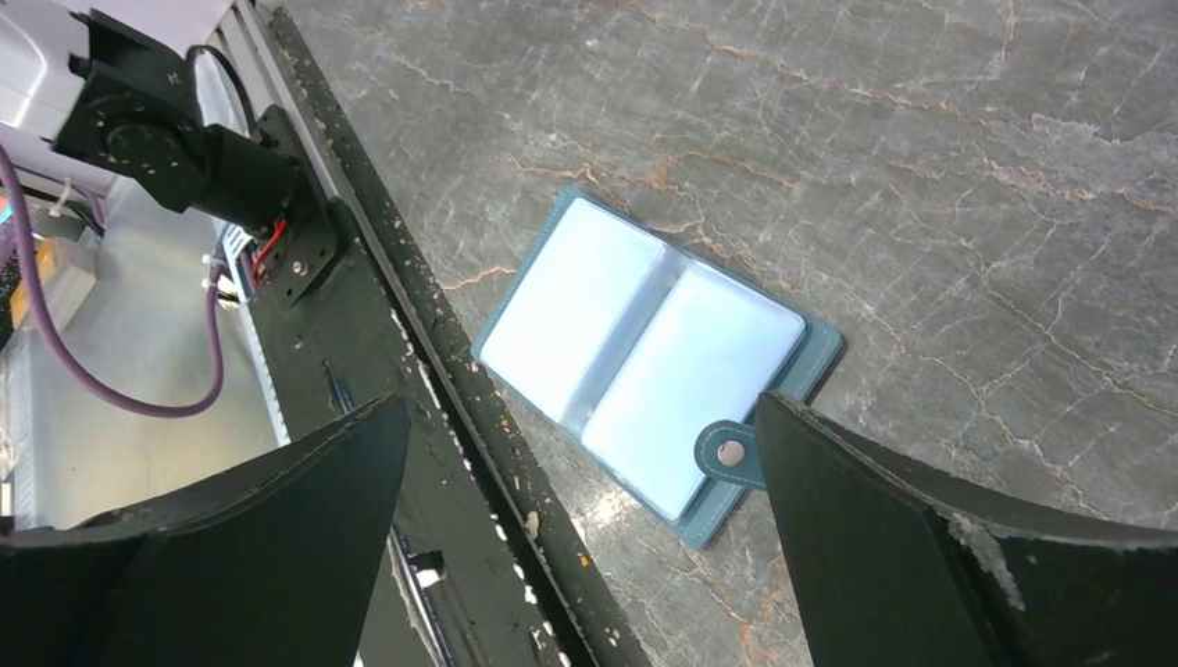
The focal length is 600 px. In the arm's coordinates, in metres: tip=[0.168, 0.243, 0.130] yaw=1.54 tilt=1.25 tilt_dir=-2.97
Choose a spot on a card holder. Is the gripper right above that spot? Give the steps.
Card holder: pixel (652, 364)
Going straight down, the gripper lands at: (687, 440)
Offset right in the picture ≈ -0.028 m
Offset up in the picture ≈ 0.039 m
Picture right, in the arm's axes = (cos(yaw), sin(yaw)) = (cos(1.54), sin(1.54)) = (0.031, 1.000)
Picture up, in the arm's axes = (-sin(yaw), cos(yaw)) = (-1.000, 0.031)
Move = offset right · picture right + offset up · picture up = -0.028 · (0.031, 1.000) + 0.039 · (-1.000, 0.031) = (-0.040, -0.027) m
New position = tip + move = (0.168, 0.243) + (-0.040, -0.027) = (0.128, 0.216) m
Distance to move = √((-0.040)² + (-0.027)²) = 0.048 m
Lined up (within 0.02 m)? 0.048 ≥ 0.02, so no
